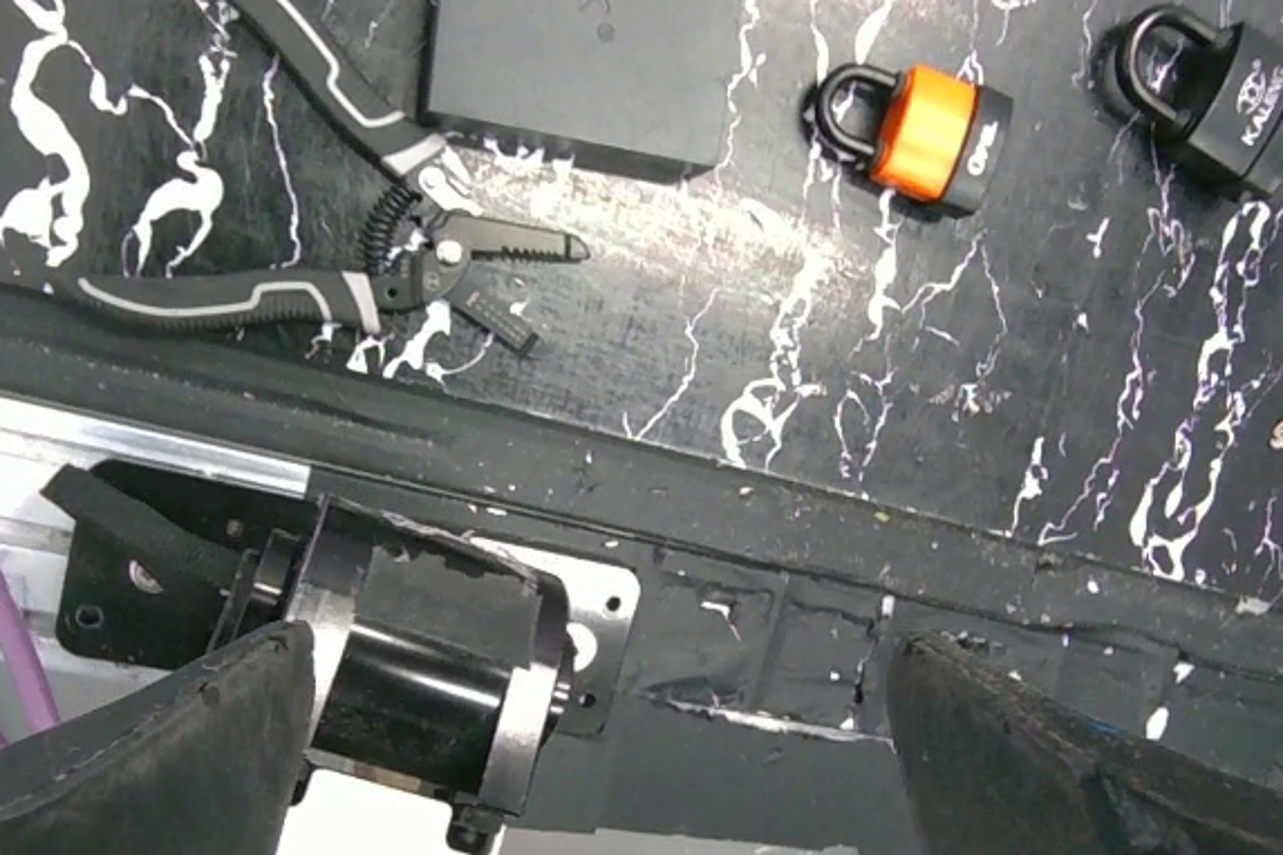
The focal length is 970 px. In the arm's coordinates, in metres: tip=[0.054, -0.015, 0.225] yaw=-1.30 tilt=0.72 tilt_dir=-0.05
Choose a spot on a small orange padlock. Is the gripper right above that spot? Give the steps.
Small orange padlock: pixel (941, 113)
Going straight down, the gripper lands at: (445, 462)
Gap right in the picture ≈ 0.182 m
Gap up in the picture ≈ 0.127 m
Picture right, in the arm's axes = (cos(yaw), sin(yaw)) = (cos(-1.30), sin(-1.30)) = (0.267, -0.964)
Picture up, in the arm's axes = (-sin(yaw), cos(yaw)) = (0.964, 0.267)
Move = gap right · picture right + gap up · picture up = 0.182 · (0.267, -0.964) + 0.127 · (0.964, 0.267) = (0.171, -0.142) m
Goal = tip + move = (0.054, -0.015) + (0.171, -0.142) = (0.225, -0.157) m
Length of the move = √(0.171² + (-0.142)²) = 0.222 m
Lined up (within 0.02 m)? 0.222 ≥ 0.02, so no
